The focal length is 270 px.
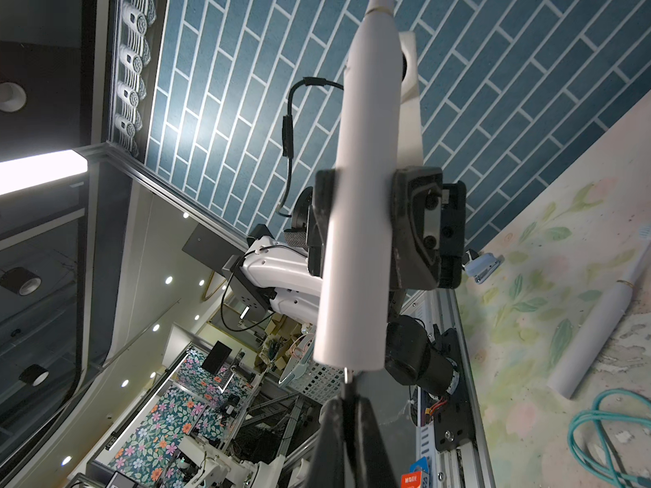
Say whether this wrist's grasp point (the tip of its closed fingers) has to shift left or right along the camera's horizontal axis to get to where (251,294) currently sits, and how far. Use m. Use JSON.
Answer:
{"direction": "left", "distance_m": 0.131}

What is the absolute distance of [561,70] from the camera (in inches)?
18.38

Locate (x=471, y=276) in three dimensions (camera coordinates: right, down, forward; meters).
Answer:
(0.301, 0.062, 0.541)

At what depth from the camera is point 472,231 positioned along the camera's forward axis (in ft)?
2.05

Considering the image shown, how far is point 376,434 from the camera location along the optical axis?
0.243ft

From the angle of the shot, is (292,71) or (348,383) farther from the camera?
(292,71)

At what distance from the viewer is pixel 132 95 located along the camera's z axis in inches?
28.08

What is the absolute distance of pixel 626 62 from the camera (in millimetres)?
437

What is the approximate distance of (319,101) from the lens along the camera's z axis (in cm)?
59.5

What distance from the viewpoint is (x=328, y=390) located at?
0.82 meters

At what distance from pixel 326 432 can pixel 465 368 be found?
0.46 metres

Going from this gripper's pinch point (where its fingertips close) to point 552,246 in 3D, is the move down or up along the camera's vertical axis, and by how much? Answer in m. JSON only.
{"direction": "up", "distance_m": 0.050}

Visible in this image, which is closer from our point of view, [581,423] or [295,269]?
[581,423]

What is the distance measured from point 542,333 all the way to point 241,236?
0.73 metres

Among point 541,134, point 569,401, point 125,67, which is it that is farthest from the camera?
point 125,67

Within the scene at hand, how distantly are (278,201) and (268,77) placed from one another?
0.26 m

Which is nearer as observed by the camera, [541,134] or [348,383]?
[348,383]

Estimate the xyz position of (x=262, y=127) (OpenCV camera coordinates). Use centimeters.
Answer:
(-14.3, -25.1, 65.5)

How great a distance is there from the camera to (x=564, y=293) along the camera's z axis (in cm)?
35.4

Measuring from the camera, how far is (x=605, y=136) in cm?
45.0

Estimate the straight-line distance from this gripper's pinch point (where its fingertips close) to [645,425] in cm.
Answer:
31.3

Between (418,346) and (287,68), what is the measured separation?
1.844ft

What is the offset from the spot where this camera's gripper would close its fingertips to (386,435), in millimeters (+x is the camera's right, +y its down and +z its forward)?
(117, 306, 441)

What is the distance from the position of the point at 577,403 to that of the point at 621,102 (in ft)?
1.66

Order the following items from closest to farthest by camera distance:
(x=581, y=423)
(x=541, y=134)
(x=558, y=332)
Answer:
(x=581, y=423) → (x=558, y=332) → (x=541, y=134)

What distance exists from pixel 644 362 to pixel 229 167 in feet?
2.60

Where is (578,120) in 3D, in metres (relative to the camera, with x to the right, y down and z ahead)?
(0.473, -0.215, 0.487)
